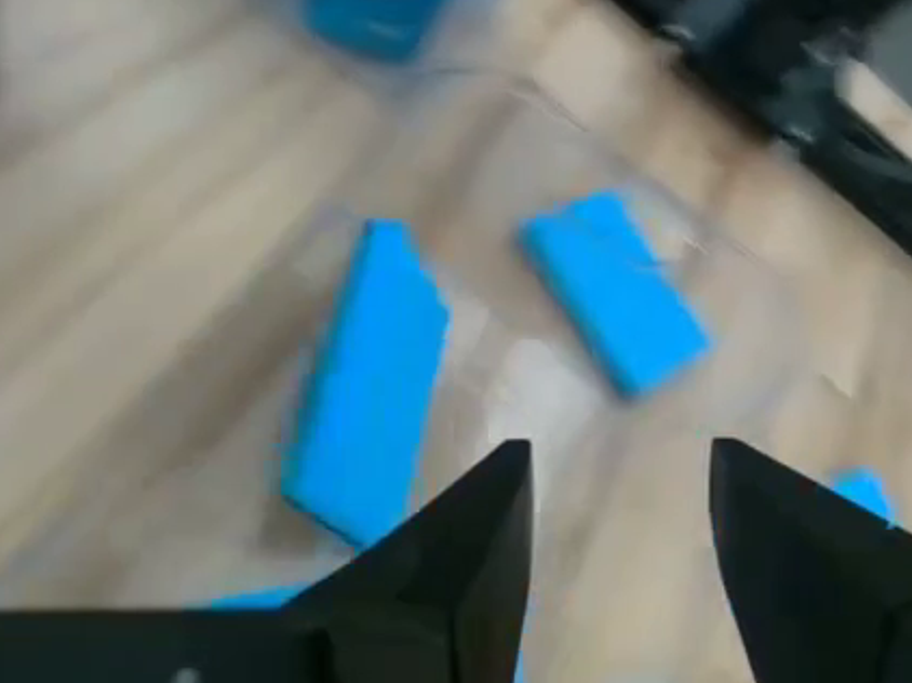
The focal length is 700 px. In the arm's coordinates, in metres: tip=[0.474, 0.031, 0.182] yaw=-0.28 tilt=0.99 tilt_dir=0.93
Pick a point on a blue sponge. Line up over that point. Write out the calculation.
Blue sponge: pixel (364, 416)
Spot straight below the gripper: (352, 645)
Error right in the picture ≈ -0.018 m
Error up in the picture ≈ 0.065 m
Picture right, in the arm's axes = (cos(yaw), sin(yaw)) = (cos(-0.28), sin(-0.28)) = (0.961, -0.276)
Picture up, in the arm's axes = (-sin(yaw), cos(yaw)) = (0.276, 0.961)
Move = error right * picture right + error up * picture up = -0.018 * (0.961, -0.276) + 0.065 * (0.276, 0.961) = (0.001, 0.067) m
Target = tip + move = (0.474, 0.031) + (0.001, 0.067) = (0.475, 0.098) m
Distance to move = sqrt(0.001^2 + 0.067^2) = 0.067 m
Lined up already (within 0.02 m)? 0.067 >= 0.02, so no
